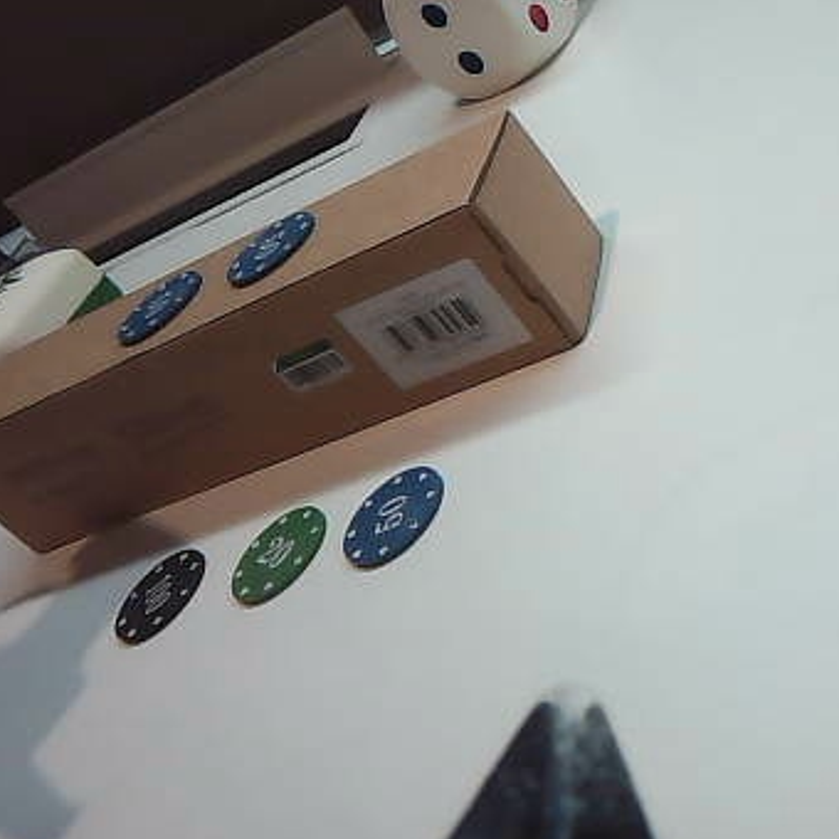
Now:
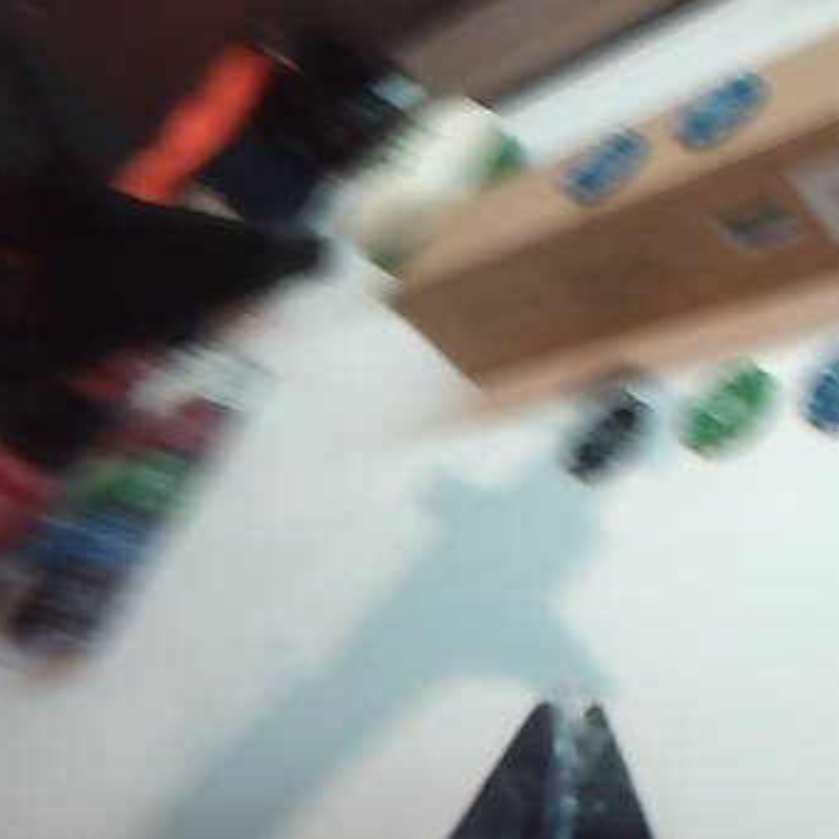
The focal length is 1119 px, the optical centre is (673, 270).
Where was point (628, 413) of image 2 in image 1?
[189, 569]
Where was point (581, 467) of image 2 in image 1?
[134, 632]
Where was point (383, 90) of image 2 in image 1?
[7, 246]
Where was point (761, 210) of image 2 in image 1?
[306, 346]
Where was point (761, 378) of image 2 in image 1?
[313, 519]
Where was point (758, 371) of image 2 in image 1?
[312, 512]
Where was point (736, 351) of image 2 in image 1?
[297, 494]
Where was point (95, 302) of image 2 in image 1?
out of view
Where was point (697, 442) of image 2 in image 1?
[242, 590]
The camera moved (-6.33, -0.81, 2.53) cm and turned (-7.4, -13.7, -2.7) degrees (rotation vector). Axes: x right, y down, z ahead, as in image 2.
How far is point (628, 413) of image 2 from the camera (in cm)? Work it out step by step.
Same point in image 1: (189, 569)
Lens distortion: small
Without the rotation = (189, 569) rotated by (7.4, 13.7, 2.7) degrees = (481, 388)
Shift in x = 481 − 628 = -147 px
Pixels from centre = 481 − 673 = -192 px
Depth = (focal length × move right − pixels from centre × move ahead) / shift = (1119 × (-6.33) − (-192) × 2.53) / (-147) = (-7083.27 − (-485.76)) / (-147) = -6597.51 / (-147) = 44.9 cm
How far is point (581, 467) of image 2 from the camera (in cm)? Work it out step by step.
Same point in image 1: (134, 632)
Lens distortion: small
Without the rotation = (134, 632) rotated by (7.4, 13.7, 2.7) degrees = (434, 439)
Shift in x = 434 − 581 = -147 px
Pixels from centre = 434 − 673 = -239 px
Depth = (focal length × move right − pixels from centre × move ahead) / shift = (1119 × (-6.33) − (-239) × 2.53) / (-147) = (-7083.27 − (-604.67)) / (-147) = -6478.6 / (-147) = 44.1 cm
